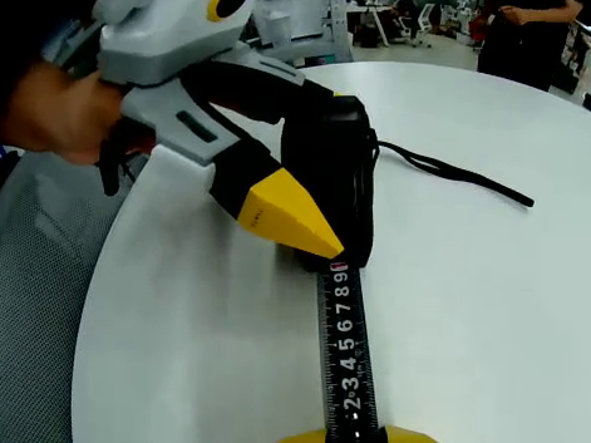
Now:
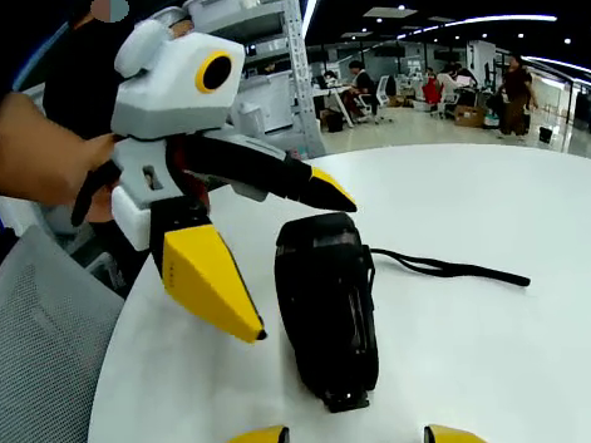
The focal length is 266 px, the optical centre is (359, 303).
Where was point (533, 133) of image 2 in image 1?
[578, 96]
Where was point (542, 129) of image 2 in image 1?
[588, 96]
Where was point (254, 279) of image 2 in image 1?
hidden
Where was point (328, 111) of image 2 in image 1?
[363, 26]
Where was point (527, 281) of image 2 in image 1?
[531, 202]
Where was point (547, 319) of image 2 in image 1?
[544, 244]
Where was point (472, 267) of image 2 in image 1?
[477, 176]
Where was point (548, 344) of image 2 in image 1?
[541, 267]
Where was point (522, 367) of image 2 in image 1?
[509, 278]
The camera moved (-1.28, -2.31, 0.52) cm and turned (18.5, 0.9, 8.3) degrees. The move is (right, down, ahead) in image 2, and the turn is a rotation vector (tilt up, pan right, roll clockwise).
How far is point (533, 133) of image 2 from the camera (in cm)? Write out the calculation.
Same point in image 1: (578, 96)
Lens distortion: too large to triangulate
Estimated depth ≈ 335.0 cm
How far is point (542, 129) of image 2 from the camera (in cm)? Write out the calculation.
Same point in image 1: (588, 96)
Lens distortion: too large to triangulate
Estimated depth ≈ 295.1 cm
